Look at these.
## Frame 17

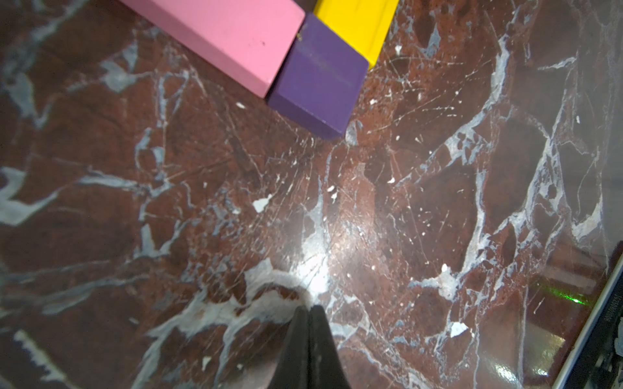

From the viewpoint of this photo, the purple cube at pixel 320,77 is 0.079 metres away.
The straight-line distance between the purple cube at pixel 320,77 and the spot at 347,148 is 0.033 metres.
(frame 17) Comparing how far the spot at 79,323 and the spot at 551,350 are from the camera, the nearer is the spot at 79,323.
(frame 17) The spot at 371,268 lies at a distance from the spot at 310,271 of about 0.034 metres.
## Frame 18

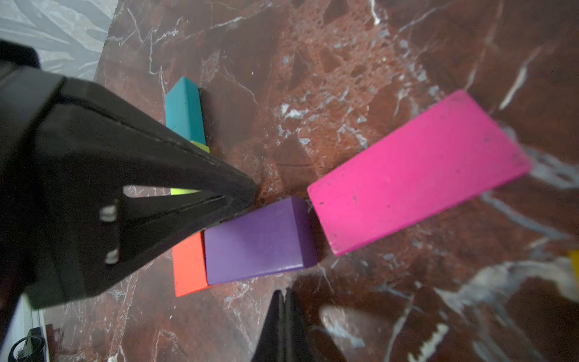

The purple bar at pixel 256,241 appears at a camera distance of 0.097 metres.
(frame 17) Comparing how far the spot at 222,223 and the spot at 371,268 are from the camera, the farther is the spot at 371,268.
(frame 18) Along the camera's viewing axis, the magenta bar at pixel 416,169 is 0.067 metres out.
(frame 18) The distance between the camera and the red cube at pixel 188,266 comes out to 0.121 metres.
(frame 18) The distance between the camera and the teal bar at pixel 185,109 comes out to 0.153 metres.
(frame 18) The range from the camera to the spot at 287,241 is 0.088 metres.
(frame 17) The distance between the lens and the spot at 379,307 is 0.116 metres.
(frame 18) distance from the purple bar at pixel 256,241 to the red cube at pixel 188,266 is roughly 0.054 metres
